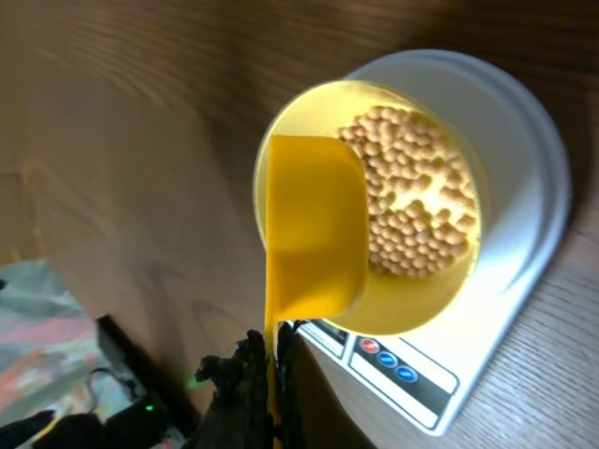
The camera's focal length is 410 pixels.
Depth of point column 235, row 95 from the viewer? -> Approximately 34 centimeters.
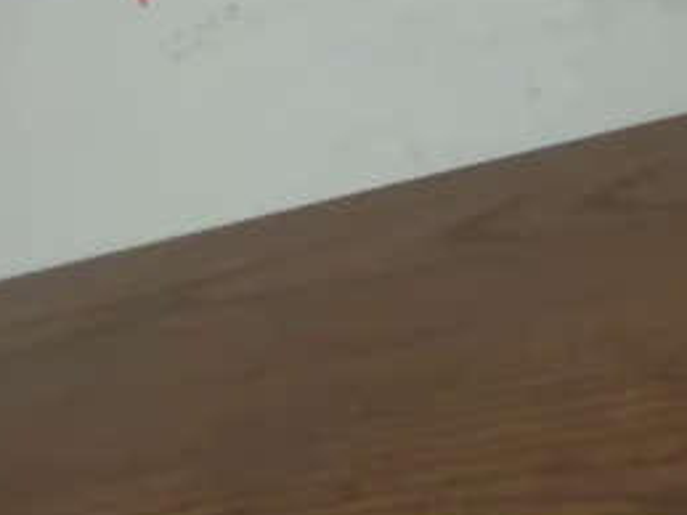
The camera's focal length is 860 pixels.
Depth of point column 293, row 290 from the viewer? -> Approximately 53 centimeters.
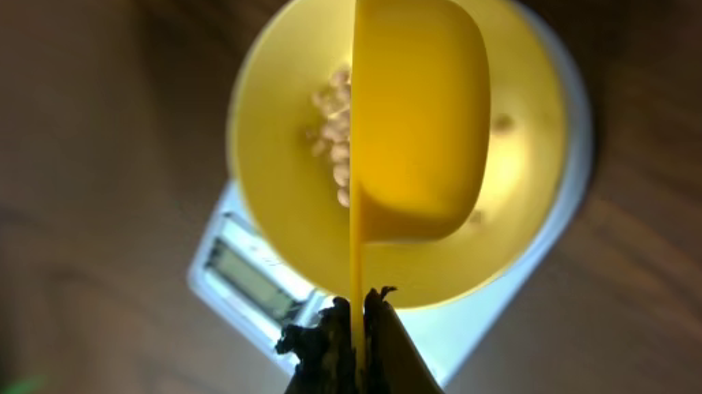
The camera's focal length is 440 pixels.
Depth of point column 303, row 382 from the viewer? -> Approximately 7 centimeters.
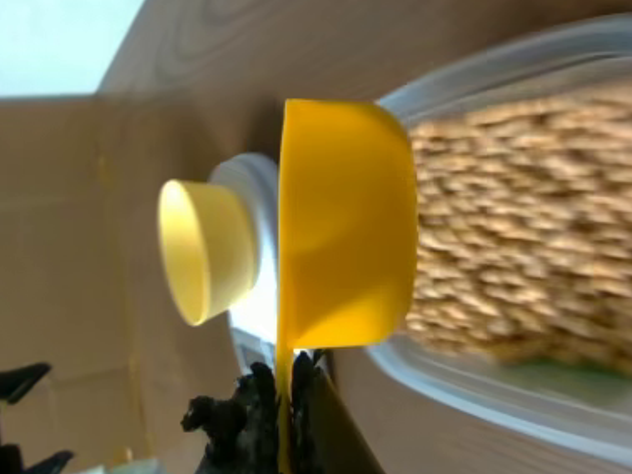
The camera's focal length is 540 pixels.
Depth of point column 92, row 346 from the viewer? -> Approximately 113 centimeters.
